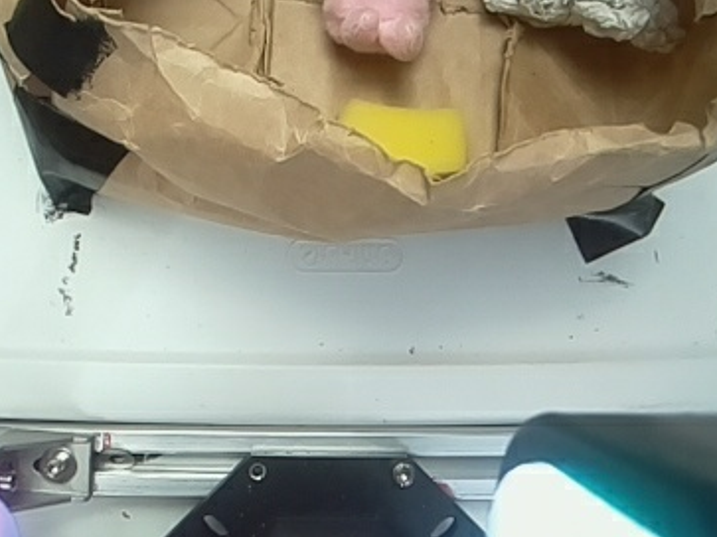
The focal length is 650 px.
Prompt: For the log: distance between the point at (455, 255) and the point at (589, 338) (metres)? Tell me briefly.
Response: Straight line: 0.068 metres.

Prompt: For the log: distance between the point at (174, 91) and the point at (101, 380) (metres)? Tell me briefly.
Response: Straight line: 0.152 metres.

Prompt: For the log: distance between the point at (556, 245) and the point at (8, 192) (metres)? Tell me briefly.
Response: Straight line: 0.244 metres.

Prompt: does the point at (589, 338) sit further than 0.7 metres away from the lens
Response: No.

